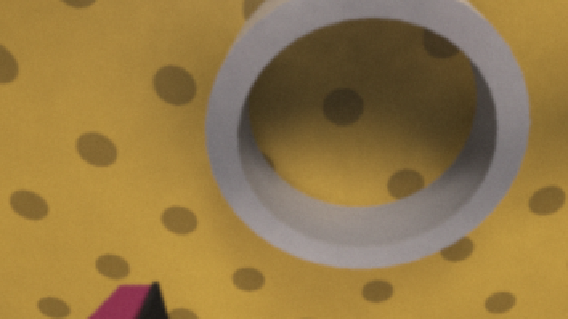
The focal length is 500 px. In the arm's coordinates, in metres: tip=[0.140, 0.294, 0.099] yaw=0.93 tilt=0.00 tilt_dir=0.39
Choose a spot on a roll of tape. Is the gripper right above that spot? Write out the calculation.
Roll of tape: pixel (405, 217)
Going straight down, the gripper lands at: (361, 125)
Gap right in the image: about 0.016 m
Gap up in the image: about -0.031 m
Image right, in the arm's axes = (cos(yaw), sin(yaw)) = (cos(0.93), sin(0.93)) = (0.598, 0.802)
Image up, in the arm's axes = (-sin(yaw), cos(yaw)) = (-0.802, 0.598)
Move = gap right * image right + gap up * image up = 0.016 * (0.598, 0.802) + (-0.031) * (-0.802, 0.598) = (0.034, -0.006) m
Target = tip + move = (0.140, 0.294) + (0.034, -0.006) = (0.174, 0.288) m
Distance to move = sqrt(0.034^2 + (-0.006)^2) = 0.035 m
Lined up (within 0.02 m)? 0.035 >= 0.02, so no
